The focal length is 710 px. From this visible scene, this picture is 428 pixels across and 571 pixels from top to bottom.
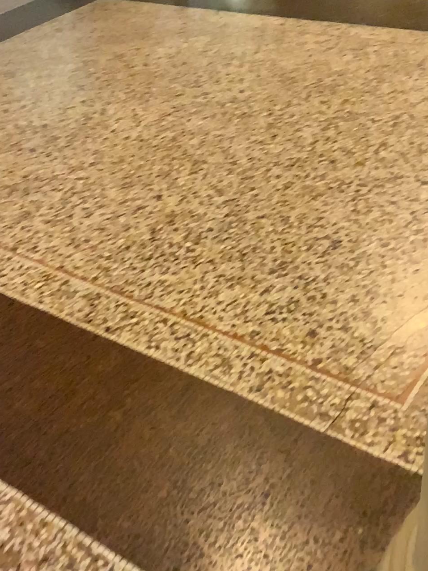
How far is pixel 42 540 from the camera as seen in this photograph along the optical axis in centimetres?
161

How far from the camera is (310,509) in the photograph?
1.58 m

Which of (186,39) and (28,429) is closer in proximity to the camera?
(28,429)

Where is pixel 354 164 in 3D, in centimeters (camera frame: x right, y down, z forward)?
(56, -49, 285)

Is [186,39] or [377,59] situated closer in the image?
[377,59]

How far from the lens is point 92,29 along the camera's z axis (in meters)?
4.77

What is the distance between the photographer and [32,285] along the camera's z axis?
245cm

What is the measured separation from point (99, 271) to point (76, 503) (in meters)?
0.96

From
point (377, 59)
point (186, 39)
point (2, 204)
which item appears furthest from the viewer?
point (186, 39)

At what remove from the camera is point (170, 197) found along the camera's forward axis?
9.23ft

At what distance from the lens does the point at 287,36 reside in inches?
166

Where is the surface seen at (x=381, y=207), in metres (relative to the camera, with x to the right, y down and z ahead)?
(0.61, -0.28, 2.57)

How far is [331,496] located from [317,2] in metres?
3.94

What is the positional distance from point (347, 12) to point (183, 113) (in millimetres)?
1686

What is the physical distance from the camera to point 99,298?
2334 millimetres

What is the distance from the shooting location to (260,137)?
3.13m

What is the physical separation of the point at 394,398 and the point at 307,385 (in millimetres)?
231

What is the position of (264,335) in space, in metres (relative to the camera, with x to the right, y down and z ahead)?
(0.15, 0.15, 2.08)

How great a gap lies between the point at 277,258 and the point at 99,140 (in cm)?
131

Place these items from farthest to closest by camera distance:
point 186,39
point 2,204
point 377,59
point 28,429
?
point 186,39 → point 377,59 → point 2,204 → point 28,429

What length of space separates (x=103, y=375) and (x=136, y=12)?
3.73 m

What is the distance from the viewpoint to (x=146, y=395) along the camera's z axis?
1.95 m
